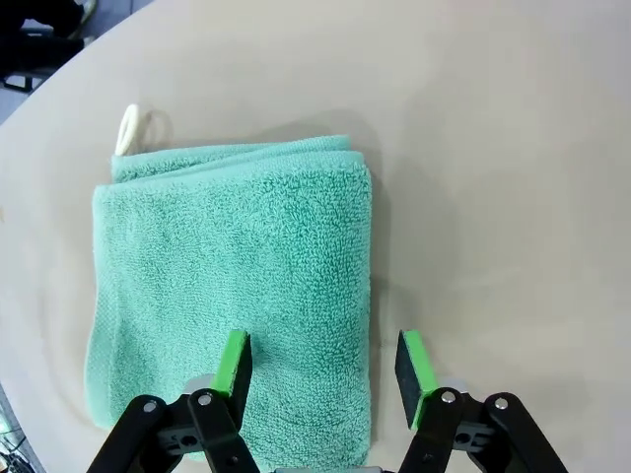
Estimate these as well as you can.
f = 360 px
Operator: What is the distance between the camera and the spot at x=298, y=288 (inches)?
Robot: 5.5 inches
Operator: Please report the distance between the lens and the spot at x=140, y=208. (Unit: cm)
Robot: 17.4 centimeters
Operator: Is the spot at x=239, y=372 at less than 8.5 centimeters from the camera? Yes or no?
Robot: no
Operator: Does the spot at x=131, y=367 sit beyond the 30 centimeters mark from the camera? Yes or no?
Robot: no
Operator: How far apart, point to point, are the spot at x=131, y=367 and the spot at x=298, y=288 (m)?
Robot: 0.111 meters
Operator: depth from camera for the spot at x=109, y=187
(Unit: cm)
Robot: 18.2 centimeters
